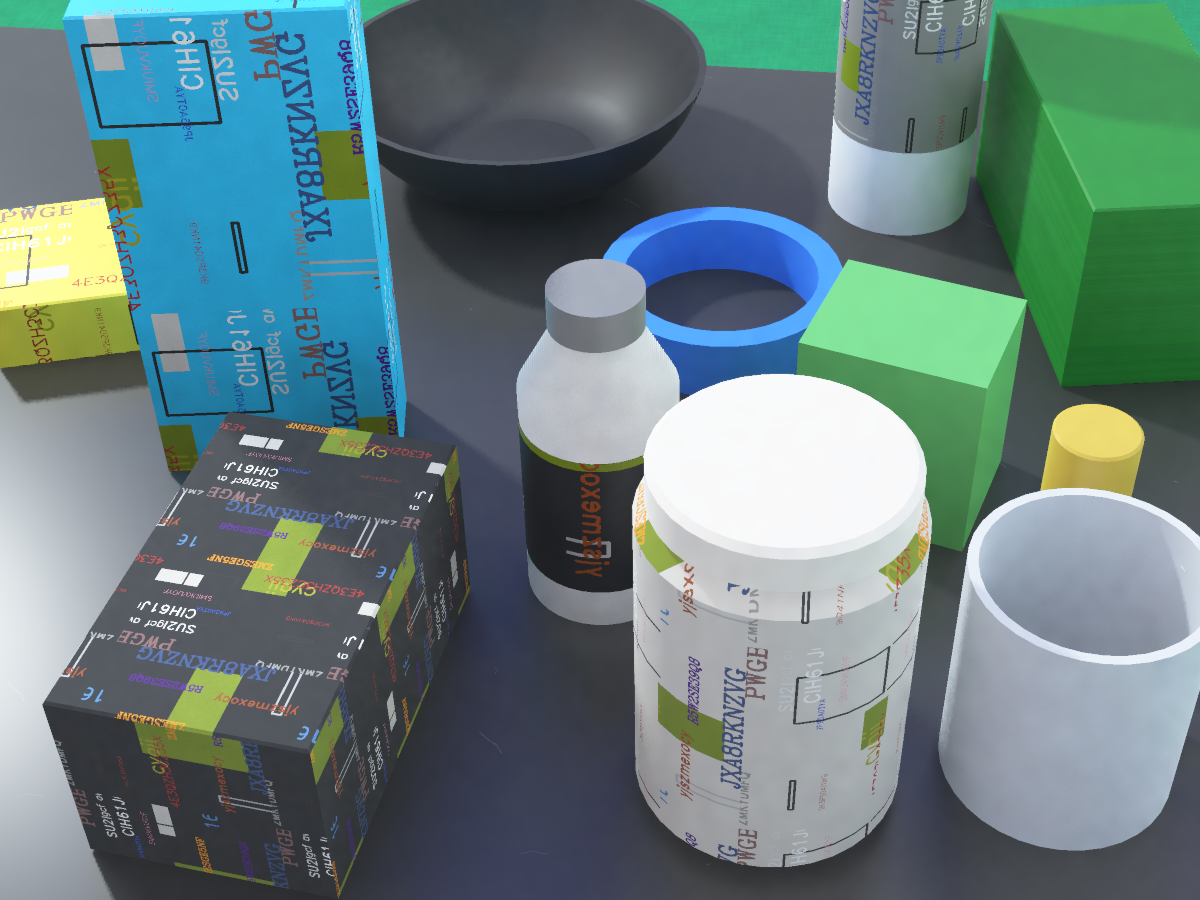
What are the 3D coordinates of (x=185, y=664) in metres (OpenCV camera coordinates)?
(-0.113, 0.059, 0.486)

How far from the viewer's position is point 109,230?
2.355 feet

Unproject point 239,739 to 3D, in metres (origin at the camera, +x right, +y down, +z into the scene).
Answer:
(-0.095, 0.076, 0.466)

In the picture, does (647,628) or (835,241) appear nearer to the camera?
(647,628)

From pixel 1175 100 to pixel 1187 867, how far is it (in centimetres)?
31.0

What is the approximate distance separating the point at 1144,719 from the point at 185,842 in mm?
268

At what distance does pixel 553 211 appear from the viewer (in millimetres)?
773

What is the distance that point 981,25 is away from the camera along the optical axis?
702 millimetres

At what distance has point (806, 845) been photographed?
496 millimetres

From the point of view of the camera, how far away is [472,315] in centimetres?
71.6

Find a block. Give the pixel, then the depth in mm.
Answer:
[926, 374], 567 mm

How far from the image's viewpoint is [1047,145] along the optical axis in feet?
2.211

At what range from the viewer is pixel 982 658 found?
1.599 ft

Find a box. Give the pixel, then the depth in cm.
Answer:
(244,209), 57.5 cm

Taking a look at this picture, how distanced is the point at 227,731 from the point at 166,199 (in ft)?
0.626

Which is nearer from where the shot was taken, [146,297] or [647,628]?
[647,628]

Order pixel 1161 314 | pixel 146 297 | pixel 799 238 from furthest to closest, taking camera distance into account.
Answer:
1. pixel 799 238
2. pixel 1161 314
3. pixel 146 297

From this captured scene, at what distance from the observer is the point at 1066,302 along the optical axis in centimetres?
65.9

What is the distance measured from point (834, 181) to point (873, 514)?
352mm
